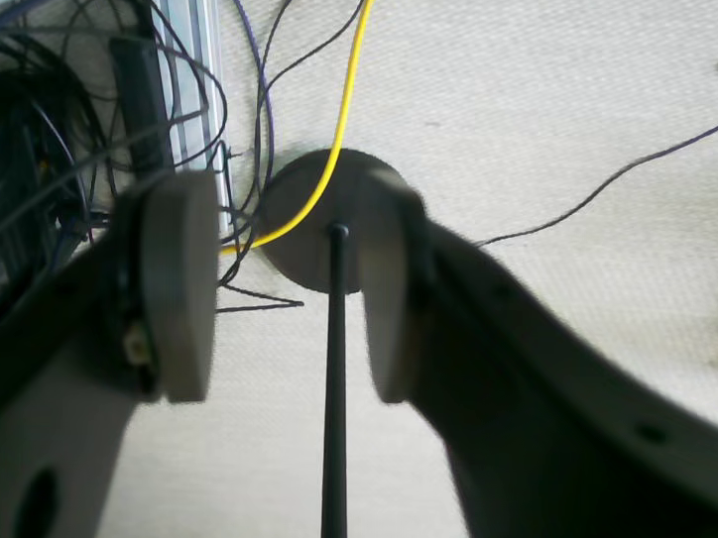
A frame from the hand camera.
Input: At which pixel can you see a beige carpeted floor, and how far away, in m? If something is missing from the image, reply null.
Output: column 542, row 81, 0.65 metres
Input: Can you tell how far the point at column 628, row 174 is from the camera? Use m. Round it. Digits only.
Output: 0.73
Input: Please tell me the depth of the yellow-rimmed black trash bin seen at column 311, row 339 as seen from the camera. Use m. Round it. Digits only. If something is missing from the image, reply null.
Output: null
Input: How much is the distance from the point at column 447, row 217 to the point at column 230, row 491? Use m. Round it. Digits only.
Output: 0.82
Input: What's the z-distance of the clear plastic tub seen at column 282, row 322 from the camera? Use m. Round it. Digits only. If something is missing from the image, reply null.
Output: null
